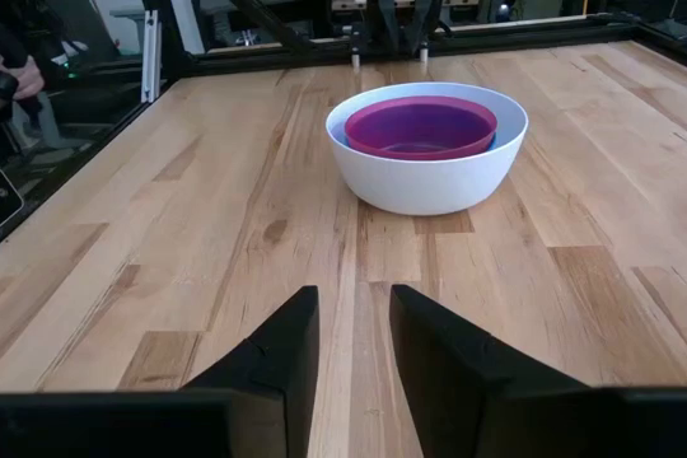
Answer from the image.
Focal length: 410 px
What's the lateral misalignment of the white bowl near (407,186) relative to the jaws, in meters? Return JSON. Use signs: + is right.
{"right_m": 0.053}
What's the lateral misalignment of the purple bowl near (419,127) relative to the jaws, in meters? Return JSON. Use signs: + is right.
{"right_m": 0.082}
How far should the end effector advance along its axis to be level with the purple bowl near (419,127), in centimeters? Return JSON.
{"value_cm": 29.7}
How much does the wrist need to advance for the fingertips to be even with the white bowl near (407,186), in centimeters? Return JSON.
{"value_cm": 19.5}
